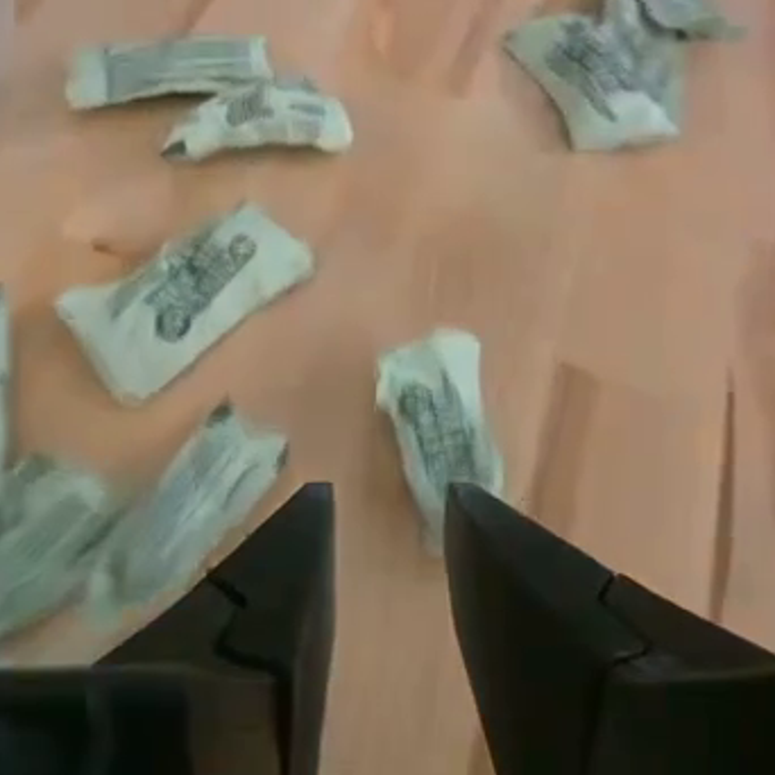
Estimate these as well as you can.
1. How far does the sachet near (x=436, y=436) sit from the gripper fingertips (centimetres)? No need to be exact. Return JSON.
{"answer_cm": 6}
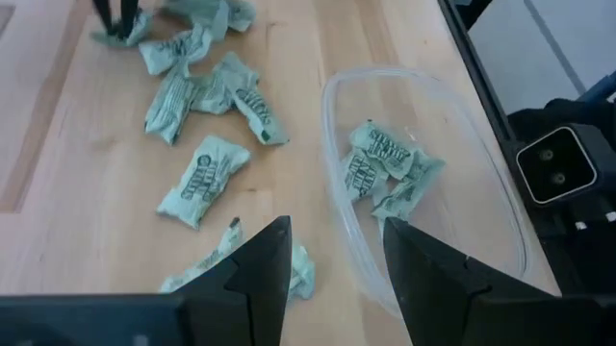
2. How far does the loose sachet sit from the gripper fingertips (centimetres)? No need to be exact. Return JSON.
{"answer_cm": 7}
